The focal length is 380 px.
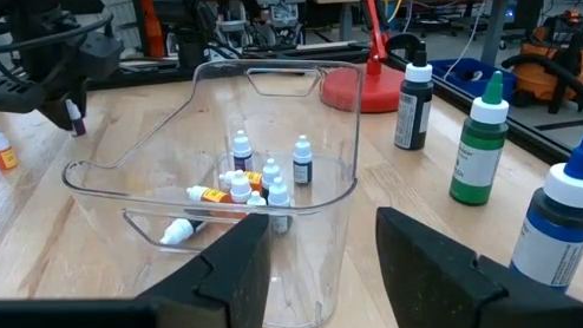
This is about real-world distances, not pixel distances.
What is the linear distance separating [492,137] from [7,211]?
1.467 feet

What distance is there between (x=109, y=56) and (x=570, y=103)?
8.399 feet

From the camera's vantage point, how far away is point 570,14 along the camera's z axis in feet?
6.498

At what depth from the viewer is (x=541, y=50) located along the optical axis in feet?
6.859

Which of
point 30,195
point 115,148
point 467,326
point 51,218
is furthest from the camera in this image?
point 115,148

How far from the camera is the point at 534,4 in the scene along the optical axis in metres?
2.631

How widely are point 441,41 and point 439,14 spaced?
412mm

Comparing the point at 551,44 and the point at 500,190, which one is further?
the point at 551,44

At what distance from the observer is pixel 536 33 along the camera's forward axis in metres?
2.144

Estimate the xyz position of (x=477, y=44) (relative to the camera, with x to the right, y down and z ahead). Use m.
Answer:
(1.443, -0.933, 2.956)

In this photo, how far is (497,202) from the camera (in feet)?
1.166

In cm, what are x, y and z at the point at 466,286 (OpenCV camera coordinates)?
(2.9, 2.0, 6.4)

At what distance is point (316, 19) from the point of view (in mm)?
2302

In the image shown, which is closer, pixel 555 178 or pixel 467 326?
pixel 467 326

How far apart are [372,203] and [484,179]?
0.099 metres

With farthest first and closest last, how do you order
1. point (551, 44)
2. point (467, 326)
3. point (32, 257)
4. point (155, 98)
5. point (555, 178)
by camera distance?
point (551, 44) → point (155, 98) → point (32, 257) → point (555, 178) → point (467, 326)

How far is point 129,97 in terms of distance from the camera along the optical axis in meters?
0.632

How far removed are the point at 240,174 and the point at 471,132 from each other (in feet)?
0.651

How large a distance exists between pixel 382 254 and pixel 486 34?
9.211ft

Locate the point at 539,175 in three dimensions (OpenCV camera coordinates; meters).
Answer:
(0.253, 0.011, 0.391)

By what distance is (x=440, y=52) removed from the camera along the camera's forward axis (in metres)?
2.854

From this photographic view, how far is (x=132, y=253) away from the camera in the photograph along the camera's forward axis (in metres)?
0.224

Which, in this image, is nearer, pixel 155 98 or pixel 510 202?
pixel 510 202
